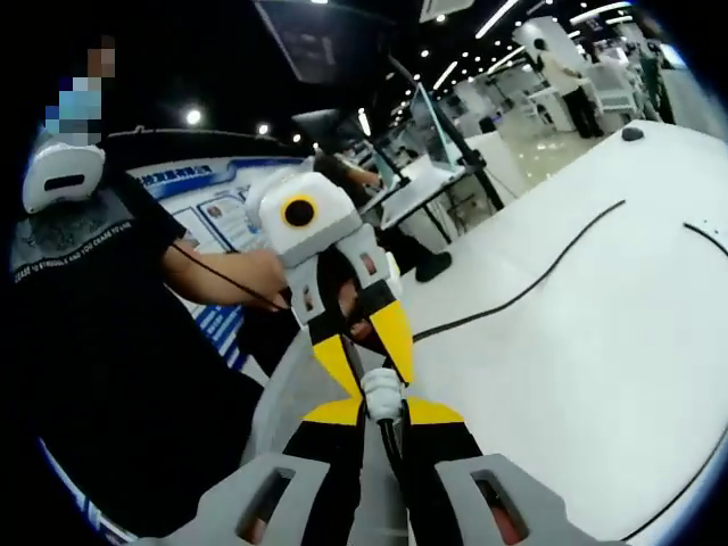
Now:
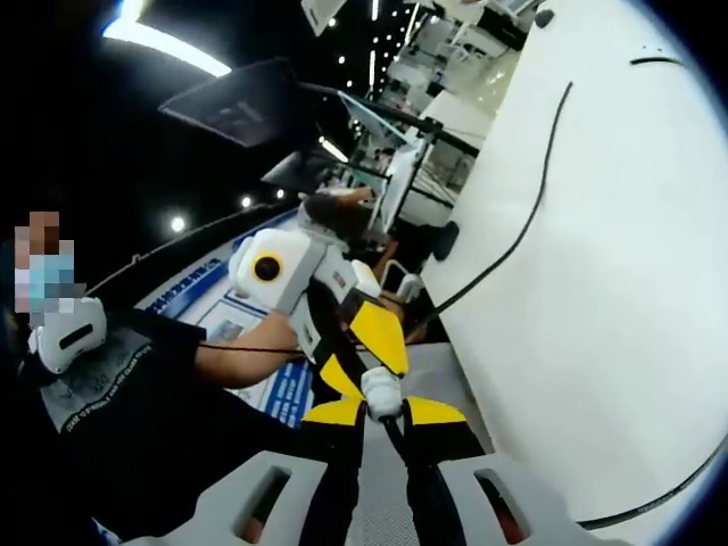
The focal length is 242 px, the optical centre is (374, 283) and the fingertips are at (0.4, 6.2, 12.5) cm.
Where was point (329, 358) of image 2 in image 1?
[328, 338]
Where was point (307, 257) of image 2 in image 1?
[342, 223]
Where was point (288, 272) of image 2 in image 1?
[316, 227]
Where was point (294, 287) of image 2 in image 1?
[311, 244]
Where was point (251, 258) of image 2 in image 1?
[288, 195]
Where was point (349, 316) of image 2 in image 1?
[373, 307]
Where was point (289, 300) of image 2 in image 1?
[299, 254]
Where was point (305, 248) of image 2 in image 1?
[345, 213]
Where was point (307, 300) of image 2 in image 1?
[317, 264]
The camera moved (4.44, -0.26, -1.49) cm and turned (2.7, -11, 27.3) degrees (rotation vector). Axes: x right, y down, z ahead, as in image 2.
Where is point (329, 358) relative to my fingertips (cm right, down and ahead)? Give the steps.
In image 1: (328, 338)
Lens distortion: small
With the camera's turn undone = (328, 338) rotated by (-2.7, 11, -27.3) degrees = (406, 354)
Disparity in x = 406 - 329 = 77 px
Pixels from centre = 406 - 374 = 32 px
Depth = (focal length * move right - pixels from centre * move ahead) / disparity = (242 * 4.44 - 32 * (-1.49)) / 77 = (1074.48 - (-47.68)) / 77 = 1122.16 / 77 = 14.6 cm
Right of the camera ~ -2.9 cm
Down from the camera ~ 4.7 cm
Offset = (right, down, depth) - fingertips = (-2.9, 4.7, 14.6) - (0.4, 6.2, 12.5) = (-3.3, -1.5, 2.1) cm
If I closed now, would that point be between the fingertips? no
